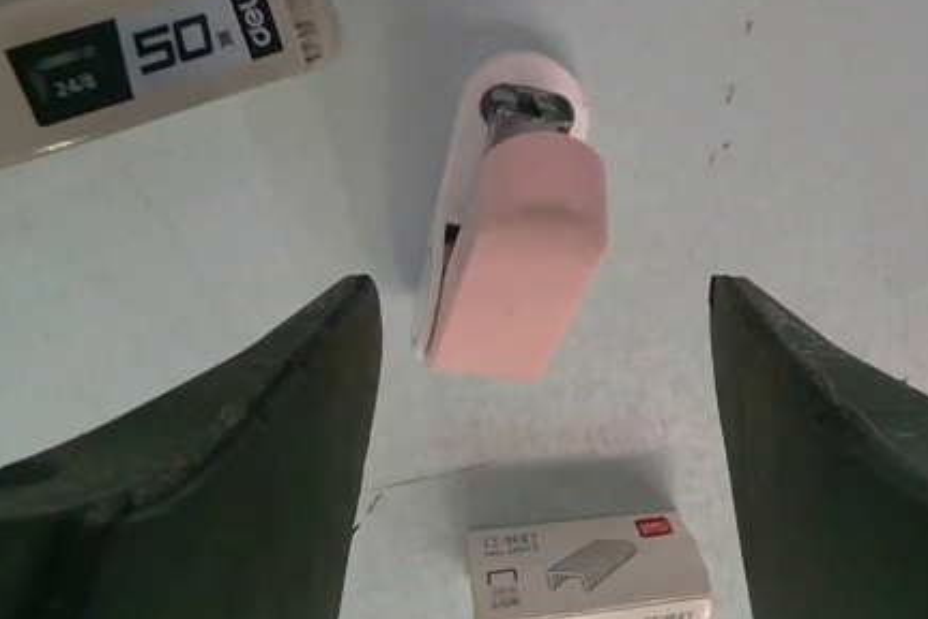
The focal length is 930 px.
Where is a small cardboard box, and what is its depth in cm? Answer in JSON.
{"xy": [589, 587], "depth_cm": 21.1}
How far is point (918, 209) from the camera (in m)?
0.219
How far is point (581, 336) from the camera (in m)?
0.217
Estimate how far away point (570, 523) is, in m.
0.231
